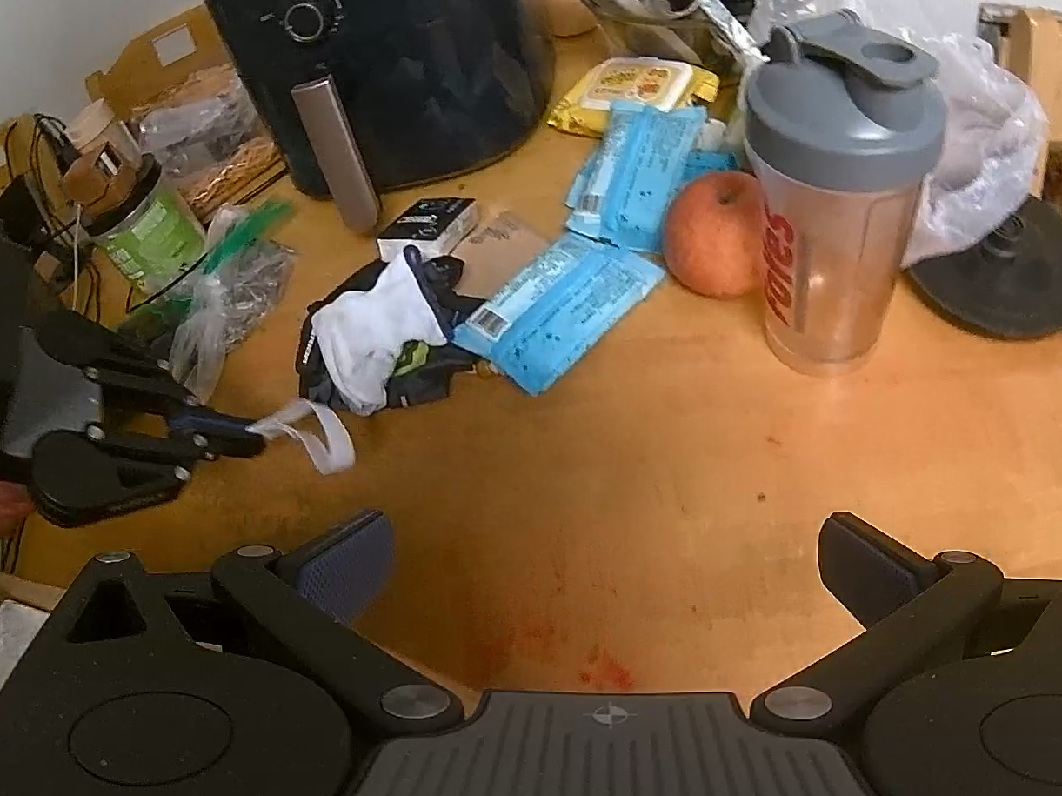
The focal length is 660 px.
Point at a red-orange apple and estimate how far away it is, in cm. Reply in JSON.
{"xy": [713, 234], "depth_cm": 36.3}
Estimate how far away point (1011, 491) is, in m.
0.295
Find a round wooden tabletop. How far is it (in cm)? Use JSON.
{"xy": [704, 451], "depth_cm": 34.3}
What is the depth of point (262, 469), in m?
0.383
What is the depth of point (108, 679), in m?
0.049
